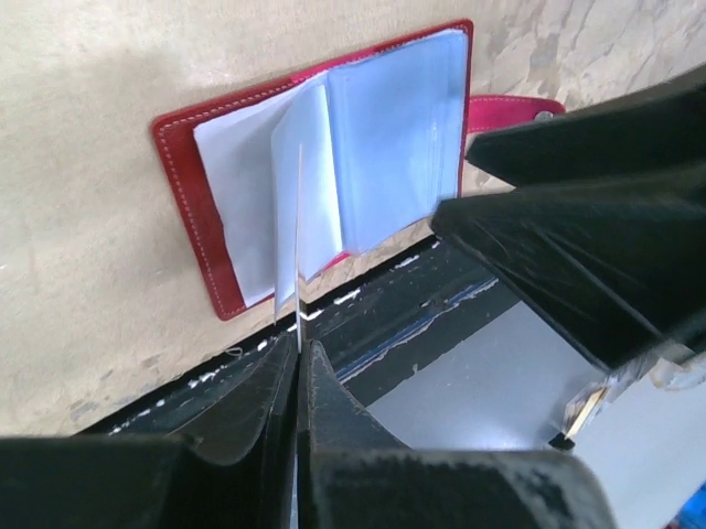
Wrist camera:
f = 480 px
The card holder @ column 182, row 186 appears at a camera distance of one hundred eighty-two millimetres.
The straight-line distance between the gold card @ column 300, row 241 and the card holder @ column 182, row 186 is sixty-seven millimetres.
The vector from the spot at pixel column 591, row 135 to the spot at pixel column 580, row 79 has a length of one hundred sixty-one millimetres.
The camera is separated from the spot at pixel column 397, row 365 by three hundred forty-three millimetres.
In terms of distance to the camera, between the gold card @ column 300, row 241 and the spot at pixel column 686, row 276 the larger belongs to the gold card @ column 300, row 241.
